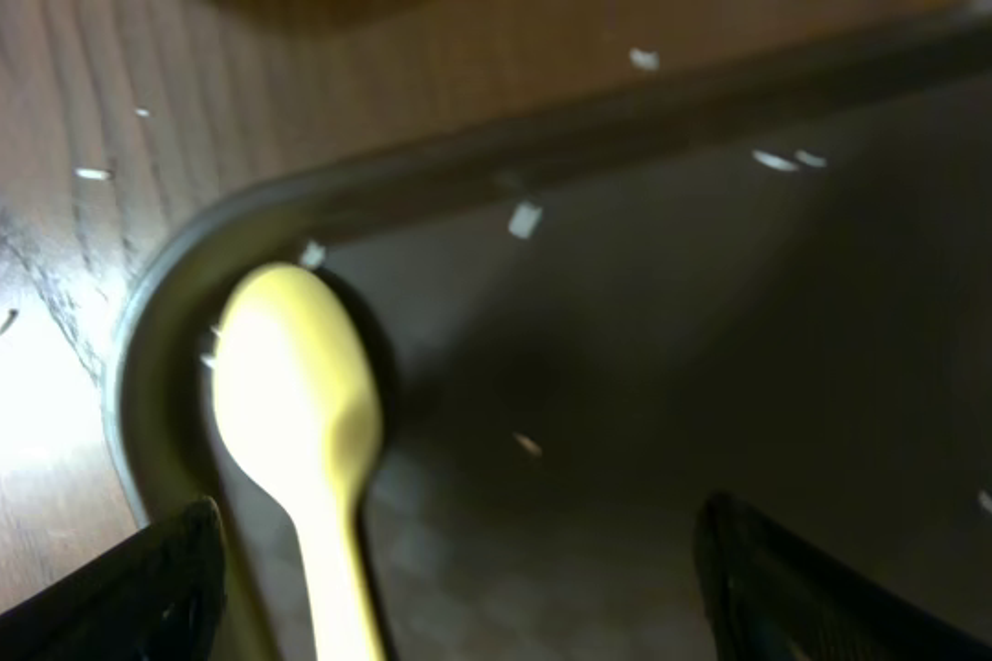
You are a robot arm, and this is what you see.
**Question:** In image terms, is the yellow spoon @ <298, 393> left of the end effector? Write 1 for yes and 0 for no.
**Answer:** 1

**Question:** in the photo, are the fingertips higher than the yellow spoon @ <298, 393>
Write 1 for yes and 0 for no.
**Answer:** 0

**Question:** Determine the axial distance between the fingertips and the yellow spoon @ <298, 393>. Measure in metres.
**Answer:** 0.040 m

